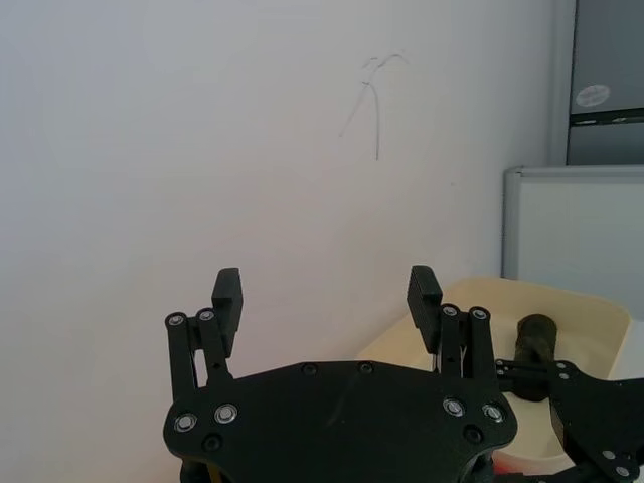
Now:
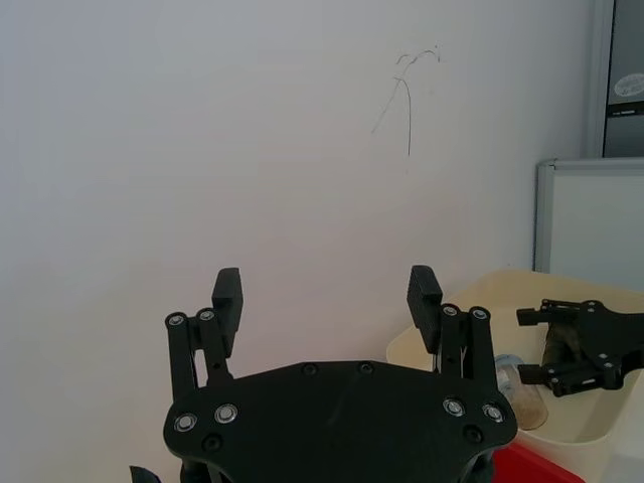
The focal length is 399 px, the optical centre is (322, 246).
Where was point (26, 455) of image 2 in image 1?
out of view
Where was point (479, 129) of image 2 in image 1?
[448, 135]
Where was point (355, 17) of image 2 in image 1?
[321, 18]
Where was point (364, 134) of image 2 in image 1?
[331, 138]
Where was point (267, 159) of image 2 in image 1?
[227, 163]
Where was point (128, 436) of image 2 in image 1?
[70, 466]
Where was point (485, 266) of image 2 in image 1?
[455, 272]
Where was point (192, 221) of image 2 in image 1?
[145, 229]
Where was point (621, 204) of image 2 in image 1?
[585, 211]
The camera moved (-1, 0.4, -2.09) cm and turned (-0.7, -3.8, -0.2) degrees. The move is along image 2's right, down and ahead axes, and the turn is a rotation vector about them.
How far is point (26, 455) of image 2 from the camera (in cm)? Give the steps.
In image 1: out of view, so can't triangulate
Estimated depth ≈ 34.4 cm
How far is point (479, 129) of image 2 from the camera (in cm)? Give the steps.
In image 1: (448, 135)
Lens distortion: small
Without the rotation = (448, 135) rotated by (0.7, 3.8, 0.2) degrees = (479, 128)
Parallax in y = 128 - 129 = -1 px, too small to triangulate
Estimated depth ≈ 68.8 cm
